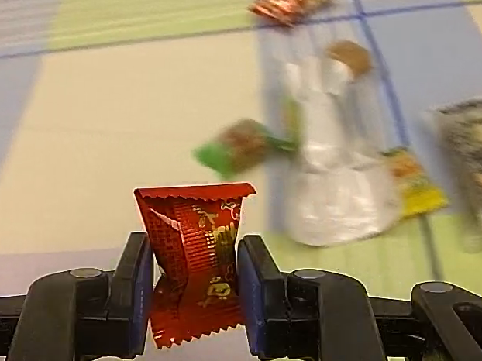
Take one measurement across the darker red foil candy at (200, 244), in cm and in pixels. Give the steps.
True size ≈ 3.7 cm
Edges: (193, 185), (211, 333)
Apparent size = sqrt((211 - 193)^2 + (333 - 185)^2) = 149 px
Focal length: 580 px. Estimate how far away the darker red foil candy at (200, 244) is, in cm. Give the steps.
Depth = focal length * true size / apparent size = 580 * 3.7 / 149 = 14.4 cm
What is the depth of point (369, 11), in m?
0.38
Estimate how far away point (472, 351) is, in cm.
6.6
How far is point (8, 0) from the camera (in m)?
0.48
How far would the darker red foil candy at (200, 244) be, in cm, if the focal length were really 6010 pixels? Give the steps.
Depth = focal length * true size / apparent size = 6010 * 3.7 / 149 = 149.2 cm
